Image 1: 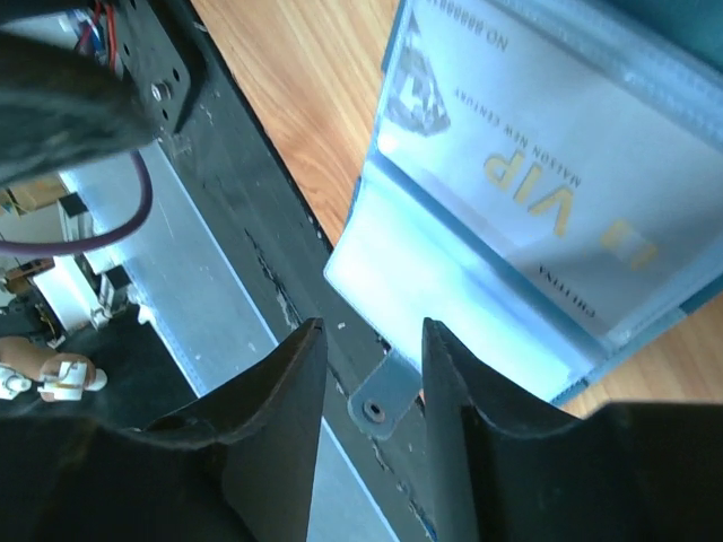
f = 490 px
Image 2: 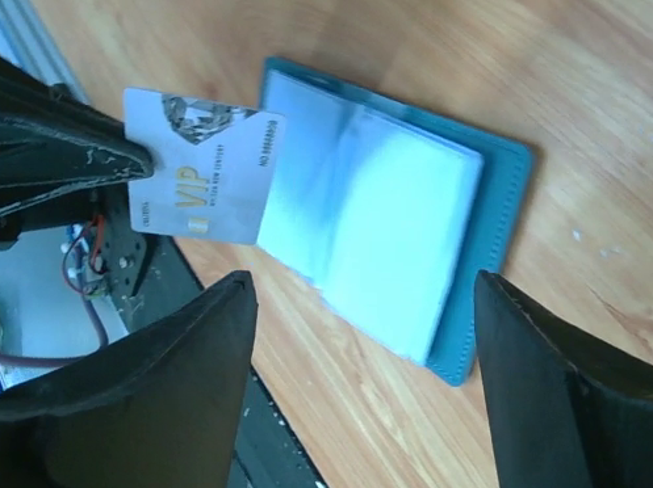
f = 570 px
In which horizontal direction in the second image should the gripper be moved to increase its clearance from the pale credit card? Right.
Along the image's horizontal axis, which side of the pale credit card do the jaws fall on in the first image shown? Left.
